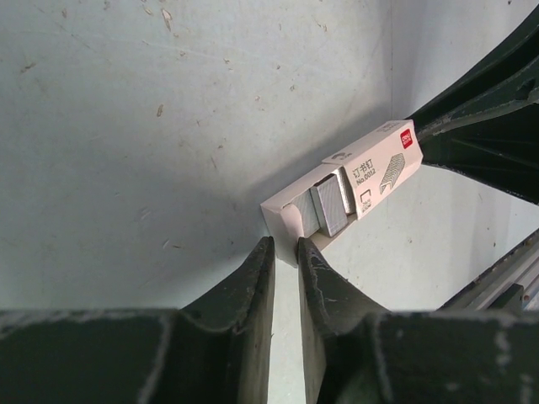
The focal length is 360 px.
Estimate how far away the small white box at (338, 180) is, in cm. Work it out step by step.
Physical size ≈ 3.2 cm
Edges: (324, 160), (364, 215)
Size in the image = √((364 - 324)² + (215 - 160)²) = 68 px
Depth = focal length · physical size / size in the image = 360 · 3.2 / 68 = 16.9 cm
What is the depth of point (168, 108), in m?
0.118
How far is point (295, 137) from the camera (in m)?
0.158
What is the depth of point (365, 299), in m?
0.086
